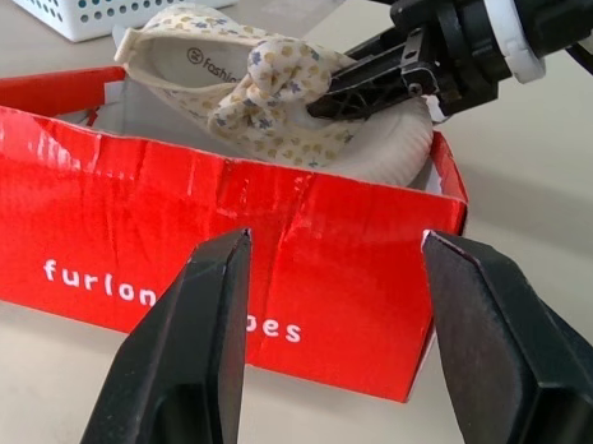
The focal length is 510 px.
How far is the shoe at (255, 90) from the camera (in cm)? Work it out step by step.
Actual size ≈ 15.8 cm
Edge pixels: (120, 44), (429, 151)
Apparent size = √((429 − 120)² + (151 − 44)²) = 327 px
Distance = focal length × actual size / apparent size = 510 × 15.8 / 327 = 24.6 cm
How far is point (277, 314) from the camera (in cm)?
19.7
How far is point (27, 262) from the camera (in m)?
0.21
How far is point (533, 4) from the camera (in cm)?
20.4
